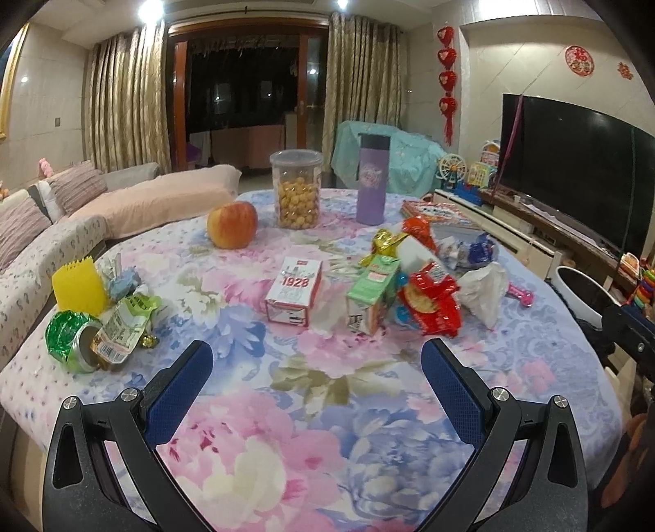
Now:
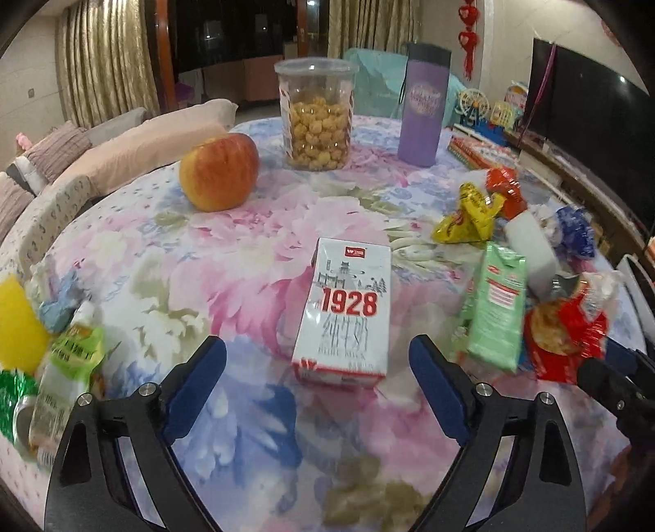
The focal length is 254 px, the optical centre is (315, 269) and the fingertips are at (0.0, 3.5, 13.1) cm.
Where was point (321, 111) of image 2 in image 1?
[299, 189]
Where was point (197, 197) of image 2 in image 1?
[219, 239]
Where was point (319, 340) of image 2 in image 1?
[278, 294]
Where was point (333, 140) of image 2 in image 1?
[306, 208]
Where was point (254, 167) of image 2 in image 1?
[254, 224]
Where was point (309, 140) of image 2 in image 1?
[291, 208]
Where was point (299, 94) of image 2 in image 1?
[285, 176]
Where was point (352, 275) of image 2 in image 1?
[299, 272]
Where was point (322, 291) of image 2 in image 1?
[283, 278]
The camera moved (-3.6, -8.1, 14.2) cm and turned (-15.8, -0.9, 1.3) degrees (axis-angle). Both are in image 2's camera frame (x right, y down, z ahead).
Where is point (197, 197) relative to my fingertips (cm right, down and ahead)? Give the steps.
Same point in image 1: (219, 239)
Lens distortion: too large to triangulate
Estimated depth: about 23.0 cm
Right of the camera: about -12.0 cm
Down from the camera: about -7.2 cm
Offset = (right, down, depth) - fingertips = (-12.0, -7.2, 23.0) - (0.0, 3.5, 13.1) = (-12.0, -10.7, 9.9) cm
Between the fingers? no
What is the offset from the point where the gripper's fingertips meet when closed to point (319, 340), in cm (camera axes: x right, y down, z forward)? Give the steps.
Same point in image 1: (278, 294)
Lens distortion: small
Corrected for the turn = (278, 294) rotated by (15.8, 0.9, -1.3) degrees = (281, 224)
Parallax in y = 224 - 340 = -116 px
Pixels from centre = 224 - 269 = -45 px
Depth = (focal length * move down - pixels from centre * move ahead) / parallax = (254 * (-8.1) - (-45) * 14.2) / (-116) = (-2057.4 - (-639)) / (-116) = -1418.4 / (-116) = 12.2 cm
Right of the camera = (x - centre x) * depth / focal length = (319 - 315) * 12.2 / 254 = 0.2 cm
Down from the camera = (y - centre y) * depth / focal length = (340 - 269) * 12.2 / 254 = 3.4 cm
Offset = (right, down, depth) - fingertips = (0.2, 3.4, 12.2) - (0.0, 3.5, 13.1) = (0.2, -0.1, -0.9) cm
Between the fingers? yes
